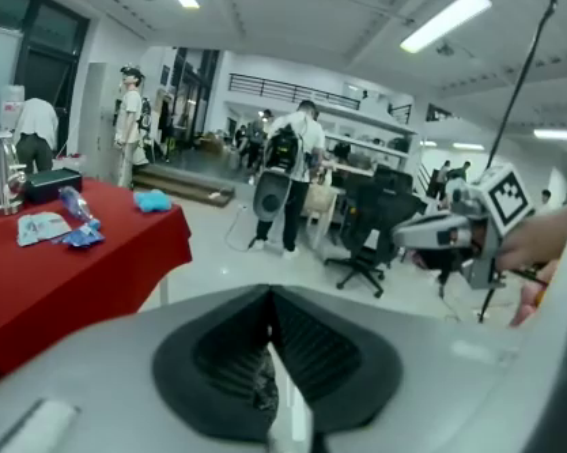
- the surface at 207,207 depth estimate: 289 centimetres.
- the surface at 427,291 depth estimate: 209 centimetres.
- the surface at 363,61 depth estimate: 278 centimetres.
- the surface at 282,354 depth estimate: 10 centimetres.
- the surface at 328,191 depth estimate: 225 centimetres.
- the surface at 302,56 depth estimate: 274 centimetres.
